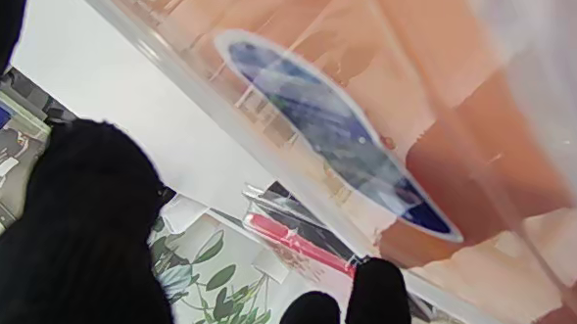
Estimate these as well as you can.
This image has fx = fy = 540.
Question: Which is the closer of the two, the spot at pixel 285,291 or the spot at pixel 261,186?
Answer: spot at pixel 261,186

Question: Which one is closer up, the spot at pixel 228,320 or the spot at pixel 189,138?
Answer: spot at pixel 189,138

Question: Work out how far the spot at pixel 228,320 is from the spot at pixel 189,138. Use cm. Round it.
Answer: 47

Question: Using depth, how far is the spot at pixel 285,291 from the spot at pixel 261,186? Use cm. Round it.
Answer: 42

